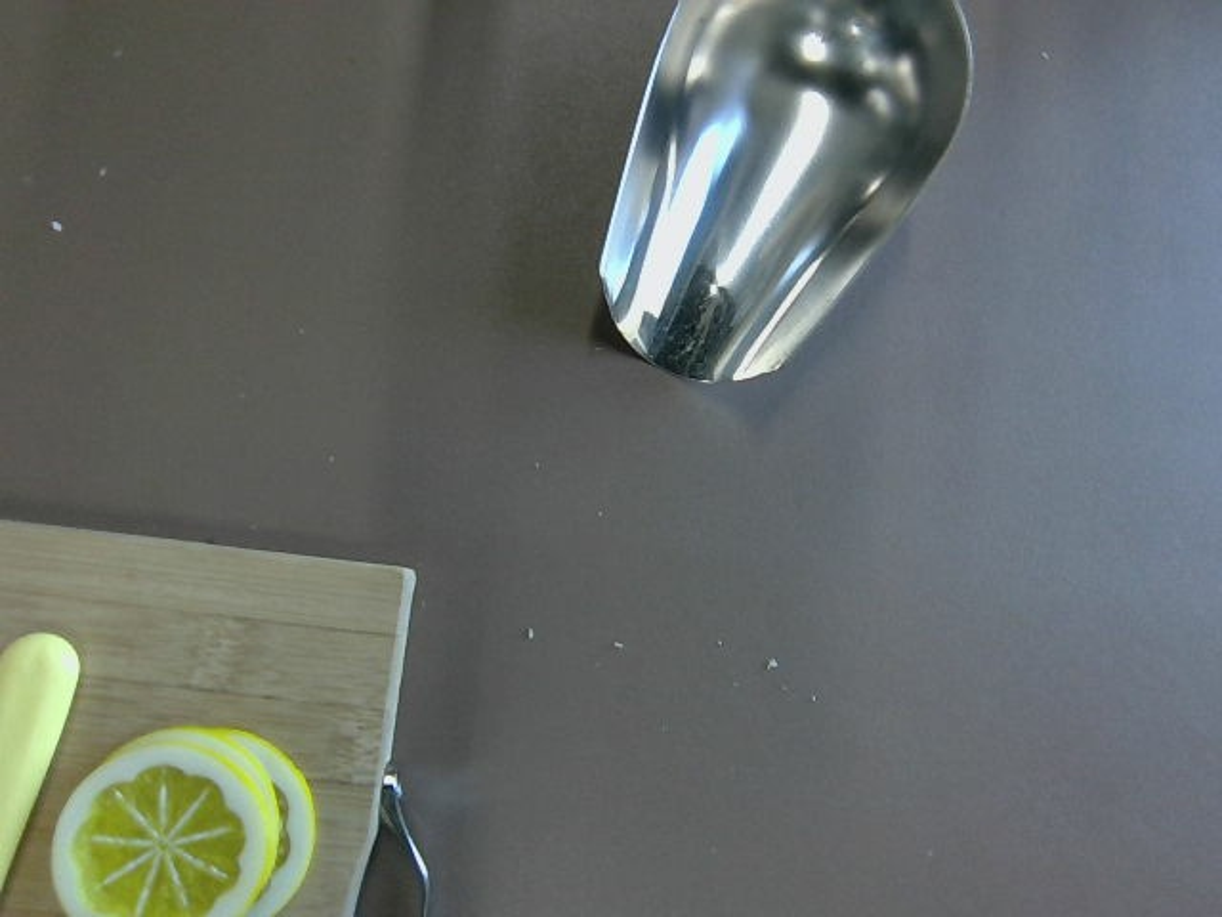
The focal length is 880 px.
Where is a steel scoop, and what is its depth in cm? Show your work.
Location: (781, 180)
Endpoints: (632, 134), (905, 212)
Size in the image = sqrt((905 - 632)^2 + (212 - 134)^2) = 284 px
Real size ≈ 9.5 cm
Depth = focal length * real size / size in the image = 880 * 9.5 / 284 = 29.4 cm
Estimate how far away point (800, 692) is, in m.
0.296
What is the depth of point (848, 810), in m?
0.292
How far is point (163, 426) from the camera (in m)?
0.288
